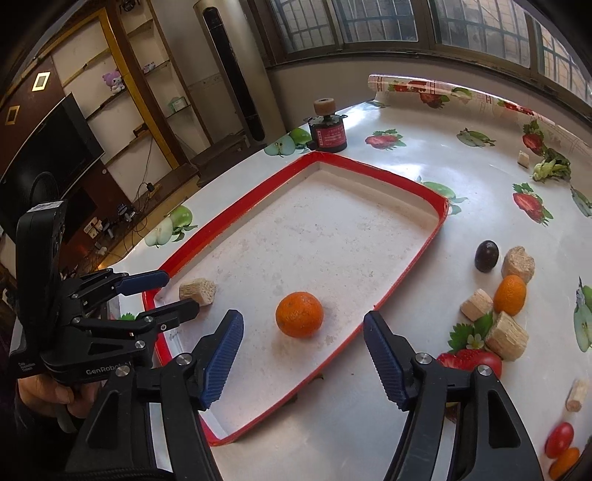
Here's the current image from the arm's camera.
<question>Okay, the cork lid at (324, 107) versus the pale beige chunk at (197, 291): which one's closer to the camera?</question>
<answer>the pale beige chunk</answer>
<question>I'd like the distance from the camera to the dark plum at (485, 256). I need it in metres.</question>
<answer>0.155 metres</answer>
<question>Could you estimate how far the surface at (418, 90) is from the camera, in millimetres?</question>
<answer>341 millimetres</answer>
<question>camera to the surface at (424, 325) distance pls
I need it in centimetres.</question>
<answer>15.9 centimetres</answer>
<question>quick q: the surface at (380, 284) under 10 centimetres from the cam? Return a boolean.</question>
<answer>false</answer>
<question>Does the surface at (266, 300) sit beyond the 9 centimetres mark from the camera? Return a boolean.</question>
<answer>true</answer>
